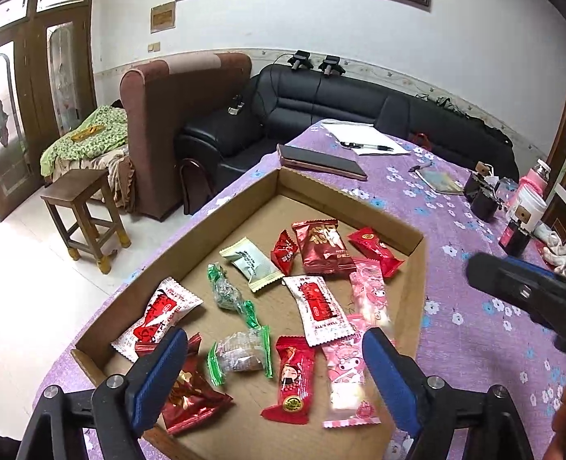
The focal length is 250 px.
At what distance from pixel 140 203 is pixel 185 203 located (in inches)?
11.32

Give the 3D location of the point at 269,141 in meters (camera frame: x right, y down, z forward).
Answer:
(-0.079, -0.535, 1.456)

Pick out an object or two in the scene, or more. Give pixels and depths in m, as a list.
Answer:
- shallow cardboard tray [416, 281]: 0.228 m
- wooden stool [82, 219]: 0.864 m
- white packet [252, 264]: 0.216 m
- black sofa [320, 96]: 1.359 m
- phone [322, 162]: 0.419 m

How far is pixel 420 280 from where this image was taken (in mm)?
221

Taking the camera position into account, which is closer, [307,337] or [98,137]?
[307,337]

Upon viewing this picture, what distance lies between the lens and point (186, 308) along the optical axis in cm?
17.4

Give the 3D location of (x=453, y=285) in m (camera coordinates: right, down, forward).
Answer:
(0.219, 0.063, 0.262)

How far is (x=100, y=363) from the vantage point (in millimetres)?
133

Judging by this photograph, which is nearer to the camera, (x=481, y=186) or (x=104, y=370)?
(x=104, y=370)

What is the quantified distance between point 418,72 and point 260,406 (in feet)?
6.070

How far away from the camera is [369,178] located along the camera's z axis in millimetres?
437

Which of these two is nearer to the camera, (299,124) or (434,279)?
(434,279)

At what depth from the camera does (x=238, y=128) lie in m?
1.308

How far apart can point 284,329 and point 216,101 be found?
5.033 ft

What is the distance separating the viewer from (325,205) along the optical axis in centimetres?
31.7

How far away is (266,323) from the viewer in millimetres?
193

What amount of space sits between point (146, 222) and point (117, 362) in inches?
57.51

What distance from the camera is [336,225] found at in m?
0.275
